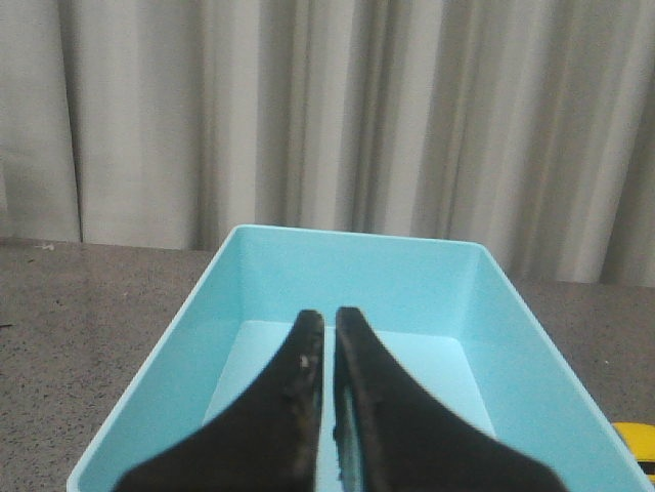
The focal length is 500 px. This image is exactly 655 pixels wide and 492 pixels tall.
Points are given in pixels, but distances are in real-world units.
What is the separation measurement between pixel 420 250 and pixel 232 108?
1.036ft

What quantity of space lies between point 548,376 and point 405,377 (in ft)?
0.891

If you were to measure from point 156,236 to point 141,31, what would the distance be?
261 mm

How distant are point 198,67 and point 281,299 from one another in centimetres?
33.7

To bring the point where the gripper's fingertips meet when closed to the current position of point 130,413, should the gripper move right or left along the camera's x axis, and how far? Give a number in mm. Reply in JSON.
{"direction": "left", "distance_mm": 96}

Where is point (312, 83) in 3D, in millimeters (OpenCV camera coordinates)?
(-21, -185, 661)

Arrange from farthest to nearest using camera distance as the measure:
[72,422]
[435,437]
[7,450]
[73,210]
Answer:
[73,210], [72,422], [7,450], [435,437]

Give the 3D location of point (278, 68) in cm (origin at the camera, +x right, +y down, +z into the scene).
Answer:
(-6.3, -20.1, 64.6)

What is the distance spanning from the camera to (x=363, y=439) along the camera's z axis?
0.062m

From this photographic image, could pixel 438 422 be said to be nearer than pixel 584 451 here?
Yes

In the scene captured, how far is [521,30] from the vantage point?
61.2cm

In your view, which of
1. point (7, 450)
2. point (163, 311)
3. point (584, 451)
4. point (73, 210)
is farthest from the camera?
point (73, 210)

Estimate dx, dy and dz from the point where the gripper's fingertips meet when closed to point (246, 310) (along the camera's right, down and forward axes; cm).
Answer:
(-8.3, 5.2, 39.2)

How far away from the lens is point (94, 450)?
215 mm

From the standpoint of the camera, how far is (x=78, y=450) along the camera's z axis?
0.352 metres

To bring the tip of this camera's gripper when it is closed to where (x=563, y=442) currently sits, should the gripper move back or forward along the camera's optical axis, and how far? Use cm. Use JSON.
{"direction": "forward", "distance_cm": 17.1}

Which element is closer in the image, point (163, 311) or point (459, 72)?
point (163, 311)

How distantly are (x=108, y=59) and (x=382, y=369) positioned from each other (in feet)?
2.113

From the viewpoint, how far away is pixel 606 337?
549 mm

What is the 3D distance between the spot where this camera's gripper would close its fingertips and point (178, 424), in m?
0.241

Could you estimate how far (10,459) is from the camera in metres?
0.340

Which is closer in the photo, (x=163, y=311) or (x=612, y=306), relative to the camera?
(x=163, y=311)

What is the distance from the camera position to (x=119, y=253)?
0.664m

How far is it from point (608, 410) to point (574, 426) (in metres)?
0.186

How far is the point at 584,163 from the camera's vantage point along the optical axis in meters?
0.662

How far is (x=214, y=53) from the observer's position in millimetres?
651

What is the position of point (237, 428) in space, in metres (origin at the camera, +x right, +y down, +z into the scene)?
(-0.011, 0.026, 0.064)
